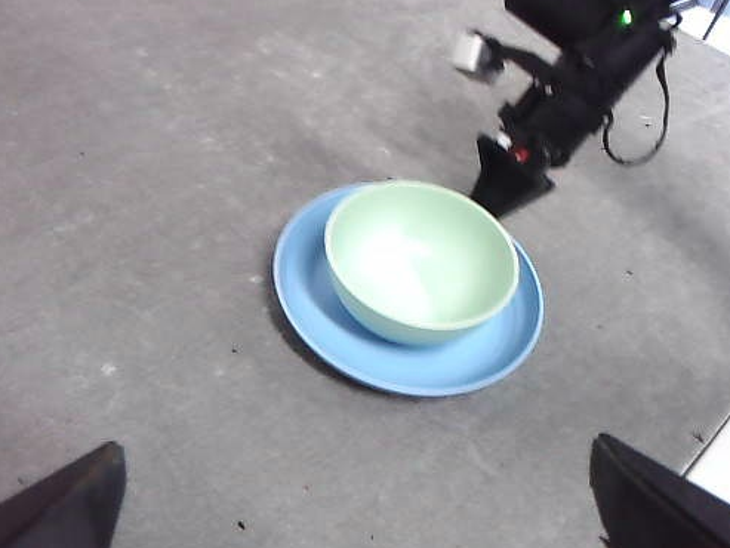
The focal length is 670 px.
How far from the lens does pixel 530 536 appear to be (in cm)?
40.0

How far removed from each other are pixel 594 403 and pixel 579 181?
0.270 meters

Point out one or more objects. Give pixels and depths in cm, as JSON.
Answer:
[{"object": "plate", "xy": [320, 316], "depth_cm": 48.1}, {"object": "bowl", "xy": [422, 259], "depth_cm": 53.3}]

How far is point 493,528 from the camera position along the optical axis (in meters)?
0.400

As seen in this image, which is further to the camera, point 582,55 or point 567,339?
point 567,339

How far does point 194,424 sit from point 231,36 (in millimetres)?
495

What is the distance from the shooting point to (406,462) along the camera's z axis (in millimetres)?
419

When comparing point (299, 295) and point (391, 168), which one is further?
point (391, 168)

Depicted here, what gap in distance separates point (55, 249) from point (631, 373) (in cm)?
43.7

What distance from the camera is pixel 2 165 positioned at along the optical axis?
547 millimetres

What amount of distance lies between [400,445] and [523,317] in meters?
0.145

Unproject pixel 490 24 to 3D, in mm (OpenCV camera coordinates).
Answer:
(162, -321, 880)

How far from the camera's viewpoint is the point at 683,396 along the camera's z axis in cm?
49.9

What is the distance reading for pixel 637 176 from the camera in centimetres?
69.2

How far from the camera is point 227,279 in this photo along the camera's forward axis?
50.2cm

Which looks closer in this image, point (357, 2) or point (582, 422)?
point (582, 422)

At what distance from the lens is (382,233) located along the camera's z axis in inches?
20.77

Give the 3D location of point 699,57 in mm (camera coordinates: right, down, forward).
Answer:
(447, -290, 917)
